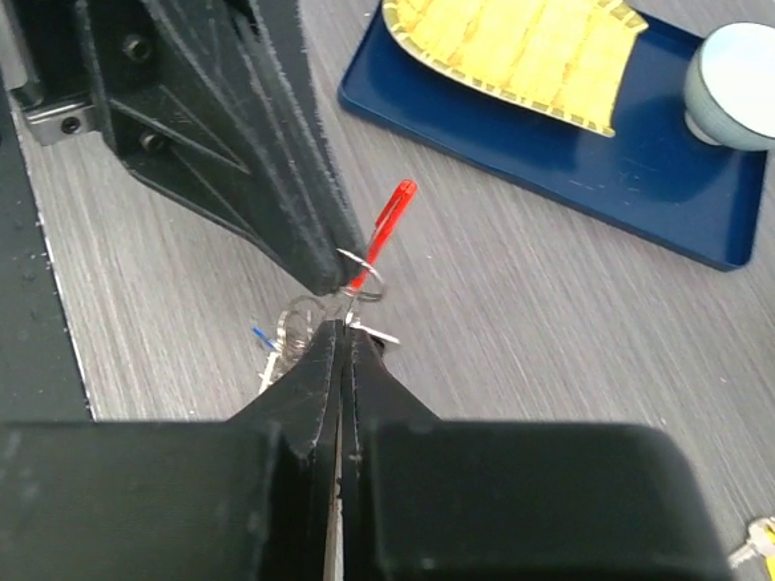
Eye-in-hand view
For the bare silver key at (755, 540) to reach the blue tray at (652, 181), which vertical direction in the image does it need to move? up
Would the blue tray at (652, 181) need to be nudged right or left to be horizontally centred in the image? left
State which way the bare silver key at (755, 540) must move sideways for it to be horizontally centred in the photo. left
